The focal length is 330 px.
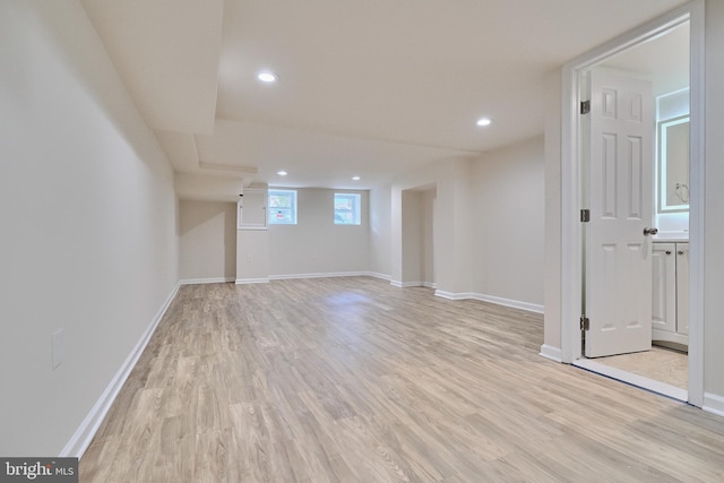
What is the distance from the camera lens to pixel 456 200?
17.4 ft

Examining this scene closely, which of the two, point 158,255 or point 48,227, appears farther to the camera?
point 158,255

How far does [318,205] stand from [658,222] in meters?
6.54

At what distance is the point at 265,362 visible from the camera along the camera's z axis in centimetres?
255

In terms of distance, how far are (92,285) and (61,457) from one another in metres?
0.74

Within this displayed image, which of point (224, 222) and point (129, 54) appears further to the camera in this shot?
point (224, 222)

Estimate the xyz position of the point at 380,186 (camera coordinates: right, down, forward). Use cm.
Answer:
(45, -133, 802)

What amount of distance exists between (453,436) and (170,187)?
204 inches

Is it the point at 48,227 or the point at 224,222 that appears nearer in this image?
the point at 48,227

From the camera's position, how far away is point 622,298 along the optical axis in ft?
8.29

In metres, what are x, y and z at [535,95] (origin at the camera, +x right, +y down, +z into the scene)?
(1.62, -1.36, 3.12)

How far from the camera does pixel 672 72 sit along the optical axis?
2.73 meters

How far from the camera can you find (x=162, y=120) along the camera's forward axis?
119 inches

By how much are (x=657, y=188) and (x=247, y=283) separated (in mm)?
6860

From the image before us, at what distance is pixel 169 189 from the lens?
16.2 ft

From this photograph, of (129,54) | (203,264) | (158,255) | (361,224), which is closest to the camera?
(129,54)

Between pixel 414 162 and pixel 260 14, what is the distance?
13.2ft

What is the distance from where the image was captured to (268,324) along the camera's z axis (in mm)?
3779

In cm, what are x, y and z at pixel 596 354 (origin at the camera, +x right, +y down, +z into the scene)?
(173, 84, 246)

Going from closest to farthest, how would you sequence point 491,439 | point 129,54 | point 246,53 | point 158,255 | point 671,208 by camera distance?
point 491,439, point 129,54, point 246,53, point 671,208, point 158,255

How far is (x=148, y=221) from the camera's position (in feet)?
10.4

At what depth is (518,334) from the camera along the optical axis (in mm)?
3279

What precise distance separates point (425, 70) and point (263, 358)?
262 cm
